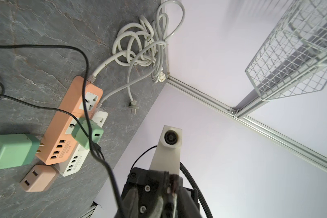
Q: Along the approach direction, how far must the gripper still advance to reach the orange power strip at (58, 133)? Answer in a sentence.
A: The approach depth from the fingertips to the orange power strip at (58, 133) is about 143mm.
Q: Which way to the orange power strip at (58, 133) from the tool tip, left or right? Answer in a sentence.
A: The orange power strip at (58, 133) lies to the gripper's left.
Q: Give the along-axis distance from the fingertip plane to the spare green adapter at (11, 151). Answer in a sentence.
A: Along the tool axis, the spare green adapter at (11, 151) sits beyond the tool tip by 87mm.
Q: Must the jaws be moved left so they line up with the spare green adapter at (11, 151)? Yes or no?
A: Yes
